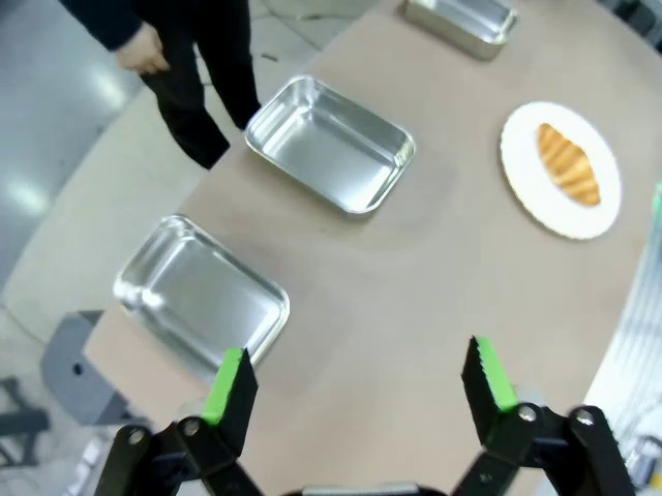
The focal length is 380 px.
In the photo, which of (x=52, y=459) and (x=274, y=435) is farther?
(x=52, y=459)

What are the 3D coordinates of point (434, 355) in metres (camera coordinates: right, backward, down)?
(0.122, -0.421, 0.121)

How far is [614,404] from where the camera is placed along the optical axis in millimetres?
535

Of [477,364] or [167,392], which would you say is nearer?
[477,364]

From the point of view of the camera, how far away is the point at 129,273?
1.282ft

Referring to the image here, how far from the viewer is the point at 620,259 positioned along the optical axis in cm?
45.2

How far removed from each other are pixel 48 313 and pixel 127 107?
102.4 centimetres

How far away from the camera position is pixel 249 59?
100.0cm

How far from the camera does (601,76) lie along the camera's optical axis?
0.533 metres

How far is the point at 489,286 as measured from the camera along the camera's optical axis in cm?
44.1

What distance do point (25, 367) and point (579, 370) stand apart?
1.945 m

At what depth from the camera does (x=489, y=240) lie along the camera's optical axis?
17.91 inches

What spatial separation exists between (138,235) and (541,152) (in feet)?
4.668

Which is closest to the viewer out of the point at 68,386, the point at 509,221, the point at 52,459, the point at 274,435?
the point at 274,435

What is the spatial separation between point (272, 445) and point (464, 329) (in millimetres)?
267

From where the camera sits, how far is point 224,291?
433 mm

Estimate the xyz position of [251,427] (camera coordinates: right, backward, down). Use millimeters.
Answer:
(-93, -400, 203)

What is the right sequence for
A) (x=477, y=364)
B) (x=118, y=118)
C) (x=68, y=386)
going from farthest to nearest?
(x=118, y=118) > (x=68, y=386) > (x=477, y=364)

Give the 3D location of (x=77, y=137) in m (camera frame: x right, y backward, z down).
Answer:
(-1.257, -1.493, -0.571)

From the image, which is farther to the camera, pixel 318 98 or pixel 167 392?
pixel 318 98

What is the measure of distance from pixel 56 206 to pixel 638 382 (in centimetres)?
215.5

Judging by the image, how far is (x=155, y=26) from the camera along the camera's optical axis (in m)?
0.618

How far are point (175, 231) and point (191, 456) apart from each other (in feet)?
1.237
